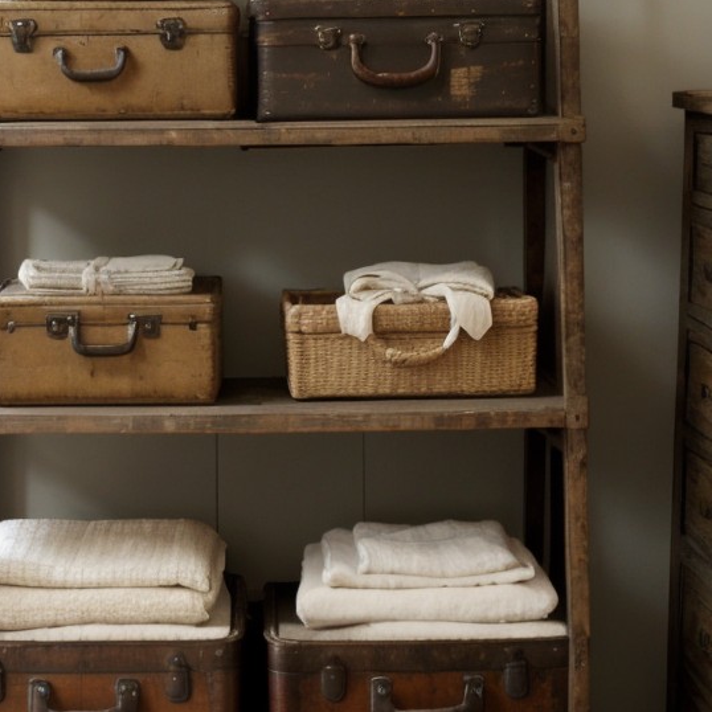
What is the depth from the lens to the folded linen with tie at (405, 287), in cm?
240.0
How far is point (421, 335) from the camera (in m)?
2.400
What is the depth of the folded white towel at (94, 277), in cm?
241.0
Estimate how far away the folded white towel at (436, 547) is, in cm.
246.1
